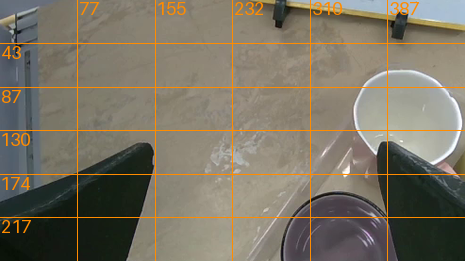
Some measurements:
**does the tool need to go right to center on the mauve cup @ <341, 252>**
yep

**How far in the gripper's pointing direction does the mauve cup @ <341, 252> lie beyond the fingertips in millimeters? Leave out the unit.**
19

